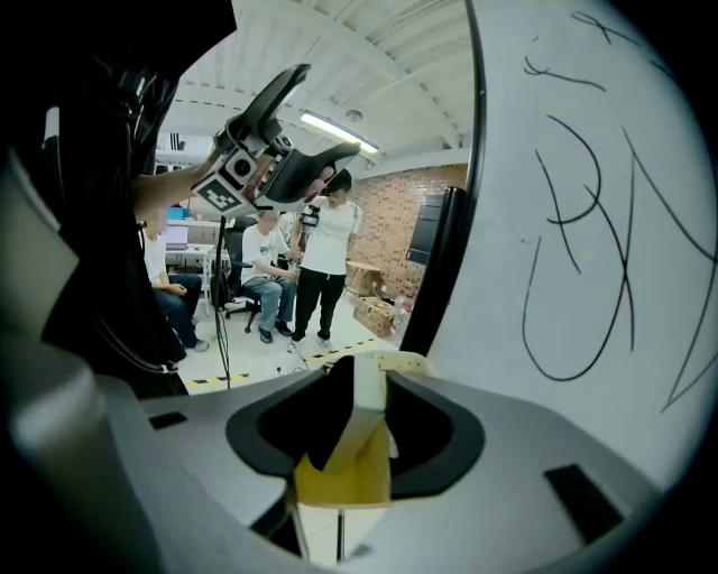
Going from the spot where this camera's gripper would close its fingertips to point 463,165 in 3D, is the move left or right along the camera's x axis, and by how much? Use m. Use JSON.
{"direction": "right", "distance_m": 1.419}

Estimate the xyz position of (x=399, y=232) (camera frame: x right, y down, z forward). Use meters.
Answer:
(0.675, -0.810, 2.559)

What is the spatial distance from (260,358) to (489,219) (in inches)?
65.21

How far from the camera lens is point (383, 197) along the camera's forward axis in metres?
2.842

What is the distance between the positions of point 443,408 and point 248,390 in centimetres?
8.7

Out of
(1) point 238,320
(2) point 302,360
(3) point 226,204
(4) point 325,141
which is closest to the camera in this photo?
(3) point 226,204

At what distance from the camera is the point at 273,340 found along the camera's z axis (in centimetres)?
154.6

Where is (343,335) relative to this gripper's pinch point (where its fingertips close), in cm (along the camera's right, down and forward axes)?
(-13.9, 52.4, 173.8)

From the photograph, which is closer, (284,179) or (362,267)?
(284,179)

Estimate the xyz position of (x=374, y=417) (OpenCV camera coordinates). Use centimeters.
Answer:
(0.9, 7.2, 7.8)

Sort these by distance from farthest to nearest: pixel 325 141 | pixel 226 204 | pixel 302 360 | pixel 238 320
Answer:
pixel 325 141
pixel 238 320
pixel 302 360
pixel 226 204

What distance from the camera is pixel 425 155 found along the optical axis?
213.0 centimetres

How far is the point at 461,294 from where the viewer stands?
13.8cm

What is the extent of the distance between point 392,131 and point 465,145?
3.557 ft

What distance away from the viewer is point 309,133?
2222 mm

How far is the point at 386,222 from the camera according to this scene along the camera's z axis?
2.773 meters

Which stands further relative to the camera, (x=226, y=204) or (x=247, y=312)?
(x=247, y=312)

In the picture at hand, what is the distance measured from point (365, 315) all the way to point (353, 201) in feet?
8.481

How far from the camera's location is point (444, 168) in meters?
1.964

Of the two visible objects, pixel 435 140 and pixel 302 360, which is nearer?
pixel 302 360

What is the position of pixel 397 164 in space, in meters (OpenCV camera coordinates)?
(0.703, -2.070, 2.535)

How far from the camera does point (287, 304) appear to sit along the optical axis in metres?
1.584

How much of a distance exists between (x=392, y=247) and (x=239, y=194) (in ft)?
8.717

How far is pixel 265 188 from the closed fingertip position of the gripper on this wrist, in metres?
0.206

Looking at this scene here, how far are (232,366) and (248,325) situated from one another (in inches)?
20.45

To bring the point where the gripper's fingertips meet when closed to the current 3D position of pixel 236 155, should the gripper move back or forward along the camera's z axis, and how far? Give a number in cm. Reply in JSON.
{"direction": "forward", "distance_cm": 2.2}

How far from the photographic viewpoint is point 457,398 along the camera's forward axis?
6.2cm
